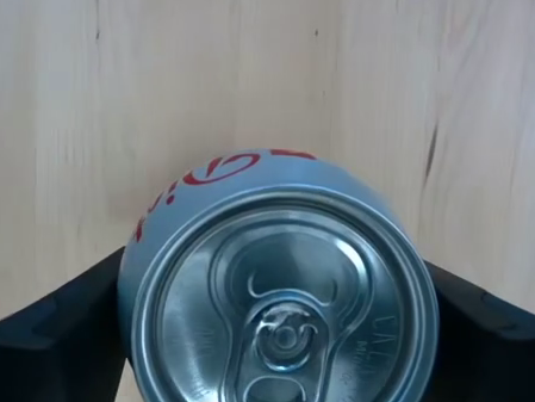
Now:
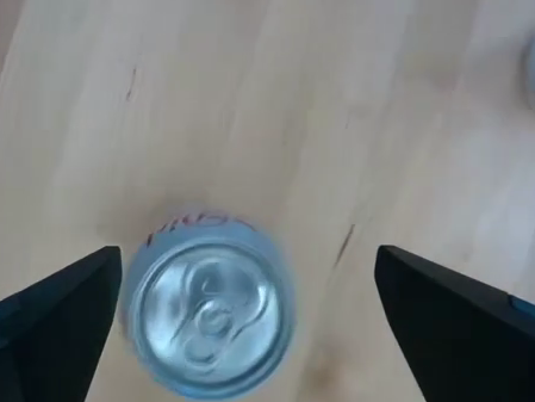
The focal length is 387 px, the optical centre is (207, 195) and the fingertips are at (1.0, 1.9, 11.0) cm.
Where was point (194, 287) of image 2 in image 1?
[233, 289]
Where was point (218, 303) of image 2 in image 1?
[285, 308]
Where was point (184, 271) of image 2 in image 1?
[207, 266]
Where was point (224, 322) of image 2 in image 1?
[305, 337]
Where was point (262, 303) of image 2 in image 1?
[367, 284]
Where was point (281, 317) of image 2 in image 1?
[405, 302]
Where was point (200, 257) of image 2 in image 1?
[231, 231]
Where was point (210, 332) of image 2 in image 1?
[285, 359]
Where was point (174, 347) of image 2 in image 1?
out of view
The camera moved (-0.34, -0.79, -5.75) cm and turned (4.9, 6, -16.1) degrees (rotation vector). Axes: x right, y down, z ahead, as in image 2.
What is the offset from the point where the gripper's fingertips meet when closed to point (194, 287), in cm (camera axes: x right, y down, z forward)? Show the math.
In image 1: (233, 289)
Lens distortion: small
With the camera's turn undone = (233, 289) rotated by (-4.9, -6, 16.1) degrees = (161, 323)
Shift in y = 323 − 287 = 36 px
Pixels from centre = 323 − 195 = 128 px
Depth = (focal length × move down − pixels from centre × move ahead) / shift = (387 × (-0.79) − 128 × (-5.75)) / 36 = (-305.73 − (-736)) / 36 = 430.27 / 36 = 12.0 cm
Right of the camera = (x − centre x) × depth / focal length = (194 − 207) × 12.0 / 387 = -0.4 cm
Down from the camera = (y − centre y) × depth / focal length = (287 − 195) × 12.0 / 387 = 2.9 cm
Offset = (right, down, depth) − fingertips = (-0.4, 2.9, 12.0) − (1.0, 1.9, 11.0) = (-1.4, 1.0, 1.0) cm
Between the fingers? maybe
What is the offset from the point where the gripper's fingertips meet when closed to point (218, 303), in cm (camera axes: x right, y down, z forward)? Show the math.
In image 1: (285, 308)
Lens distortion: small
With the camera's turn undone = (285, 308) rotated by (-4.9, -6, 16.1) degrees = (206, 355)
Shift in y = 355 − 303 = 52 px
Pixels from centre = 355 − 195 = 160 px
Depth = (focal length × move down − pixels from centre × move ahead) / shift = (387 × (-0.79) − 160 × (-5.75)) / 52 = (-305.73 − (-920)) / 52 = 614.27 / 52 = 11.8 cm
Right of the camera = (x − centre x) × depth / focal length = (218 − 207) × 11.8 / 387 = 0.3 cm
Down from the camera = (y − centre y) × depth / focal length = (303 − 195) × 11.8 / 387 = 3.3 cm
Offset = (right, down, depth) − fingertips = (0.3, 3.3, 11.8) − (1.0, 1.9, 11.0) = (-0.7, 1.4, 0.8) cm
Between the fingers? maybe
